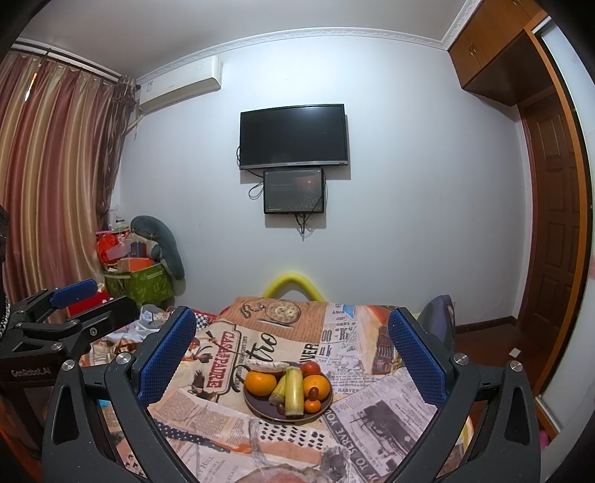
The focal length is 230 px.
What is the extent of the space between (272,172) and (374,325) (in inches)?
44.07

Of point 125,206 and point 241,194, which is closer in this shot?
point 241,194

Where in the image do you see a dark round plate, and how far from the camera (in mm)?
[260,410], 370 mm

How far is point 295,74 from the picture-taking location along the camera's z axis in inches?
53.67

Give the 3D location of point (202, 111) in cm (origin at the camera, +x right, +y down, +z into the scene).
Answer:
(-70.8, -108.1, 151.9)

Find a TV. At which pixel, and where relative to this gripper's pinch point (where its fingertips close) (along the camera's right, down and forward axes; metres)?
[294, 136], offset (0.022, -0.754, 1.250)

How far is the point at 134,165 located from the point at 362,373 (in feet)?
7.527

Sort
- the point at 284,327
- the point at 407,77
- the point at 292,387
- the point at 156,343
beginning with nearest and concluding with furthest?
the point at 156,343 → the point at 292,387 → the point at 284,327 → the point at 407,77

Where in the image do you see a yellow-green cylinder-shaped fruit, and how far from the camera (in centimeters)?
(294, 389), 38.9 centimeters

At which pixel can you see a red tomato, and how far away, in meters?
[311,368], 0.467 meters

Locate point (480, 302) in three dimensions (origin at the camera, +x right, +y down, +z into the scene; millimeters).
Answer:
(1569, 462, 1380)

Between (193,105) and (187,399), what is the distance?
197.3cm

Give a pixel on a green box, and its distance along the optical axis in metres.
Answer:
(137,284), 1.323 metres

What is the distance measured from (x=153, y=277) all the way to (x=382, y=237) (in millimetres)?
1659

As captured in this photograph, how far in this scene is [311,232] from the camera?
1525mm

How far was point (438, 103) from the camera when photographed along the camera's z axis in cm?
121.4

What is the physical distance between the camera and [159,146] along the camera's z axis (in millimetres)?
1622

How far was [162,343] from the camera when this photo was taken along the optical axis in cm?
8.0

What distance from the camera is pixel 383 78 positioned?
1.261 meters

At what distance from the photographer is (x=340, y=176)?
4.712 ft

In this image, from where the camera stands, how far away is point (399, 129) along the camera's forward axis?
51.79 inches

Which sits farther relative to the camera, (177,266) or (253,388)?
(177,266)
